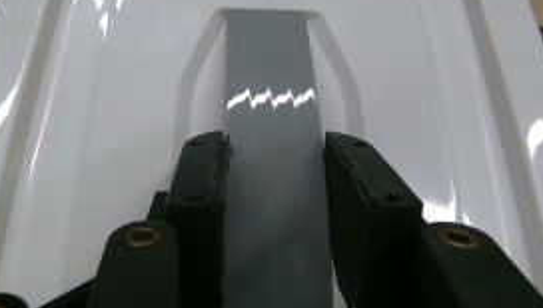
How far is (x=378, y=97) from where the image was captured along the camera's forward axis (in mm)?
117

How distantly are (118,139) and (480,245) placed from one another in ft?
0.264

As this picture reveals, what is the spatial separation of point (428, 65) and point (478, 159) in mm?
31

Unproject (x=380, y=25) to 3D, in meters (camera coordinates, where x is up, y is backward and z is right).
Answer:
(0.038, -0.131, 0.032)

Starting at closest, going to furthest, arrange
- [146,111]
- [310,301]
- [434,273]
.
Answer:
[434,273]
[310,301]
[146,111]

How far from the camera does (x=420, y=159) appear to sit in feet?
0.359

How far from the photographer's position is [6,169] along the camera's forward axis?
0.312 feet

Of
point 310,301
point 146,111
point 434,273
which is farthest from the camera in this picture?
point 146,111

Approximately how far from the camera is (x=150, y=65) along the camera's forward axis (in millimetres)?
117

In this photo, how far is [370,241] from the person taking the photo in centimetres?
7.5

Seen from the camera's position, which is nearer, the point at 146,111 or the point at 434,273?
the point at 434,273

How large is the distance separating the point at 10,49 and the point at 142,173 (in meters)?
0.051

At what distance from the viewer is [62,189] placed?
0.322 feet

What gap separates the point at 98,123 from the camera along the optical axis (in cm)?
10.7

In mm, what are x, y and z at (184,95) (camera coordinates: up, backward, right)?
(15, -112, -23)

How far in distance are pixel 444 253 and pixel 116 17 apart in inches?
4.28

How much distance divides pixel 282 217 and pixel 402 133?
41 mm

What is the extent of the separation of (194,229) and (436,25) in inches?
3.99

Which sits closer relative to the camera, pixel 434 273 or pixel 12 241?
pixel 434 273

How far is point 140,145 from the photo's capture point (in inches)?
4.10

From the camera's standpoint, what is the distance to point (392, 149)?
11.0cm

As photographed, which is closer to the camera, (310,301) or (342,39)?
(310,301)

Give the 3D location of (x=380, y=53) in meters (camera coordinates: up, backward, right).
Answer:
(0.029, -0.125, 0.030)
